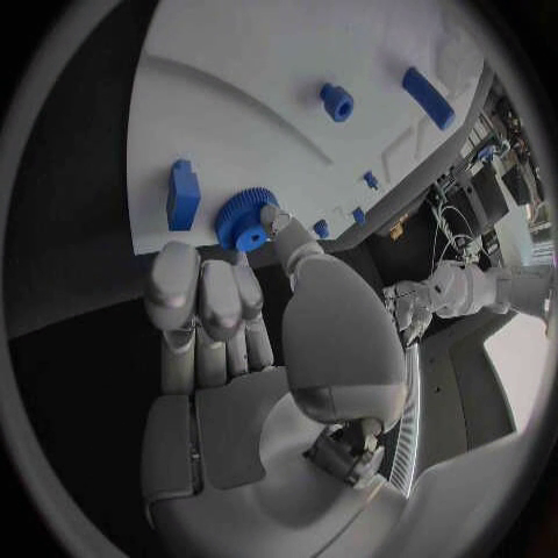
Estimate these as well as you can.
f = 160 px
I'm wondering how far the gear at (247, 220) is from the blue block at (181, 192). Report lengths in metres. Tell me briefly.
Somewhere around 0.062 m.
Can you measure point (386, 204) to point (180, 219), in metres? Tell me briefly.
Somewhere around 0.471 m.
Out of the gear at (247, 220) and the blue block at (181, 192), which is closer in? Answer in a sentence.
The blue block is closer.
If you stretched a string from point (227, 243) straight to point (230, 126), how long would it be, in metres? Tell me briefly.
approx 0.079 m
